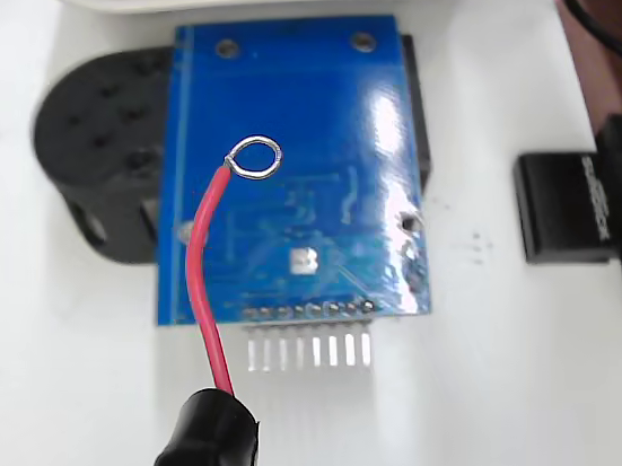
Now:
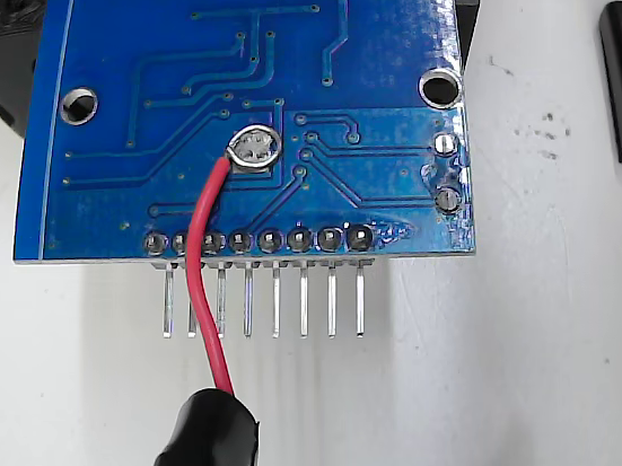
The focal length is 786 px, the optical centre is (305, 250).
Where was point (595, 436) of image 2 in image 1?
[519, 443]
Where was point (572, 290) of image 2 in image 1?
[496, 349]
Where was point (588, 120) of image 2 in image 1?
[504, 235]
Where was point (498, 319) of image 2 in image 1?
[447, 370]
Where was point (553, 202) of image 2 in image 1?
[481, 292]
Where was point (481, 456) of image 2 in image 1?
[442, 460]
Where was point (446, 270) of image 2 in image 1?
[411, 340]
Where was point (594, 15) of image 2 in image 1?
[508, 160]
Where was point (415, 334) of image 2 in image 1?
[393, 382]
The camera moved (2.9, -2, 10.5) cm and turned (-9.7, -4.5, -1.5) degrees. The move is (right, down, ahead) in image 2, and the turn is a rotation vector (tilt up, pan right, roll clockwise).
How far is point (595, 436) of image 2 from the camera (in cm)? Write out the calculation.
In image 1: (519, 443)
Lens distortion: too large to triangulate
Depth ~ 19.5 cm
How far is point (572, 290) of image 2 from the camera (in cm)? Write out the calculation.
In image 1: (496, 349)
Lens distortion: too large to triangulate
Depth ~ 20.4 cm
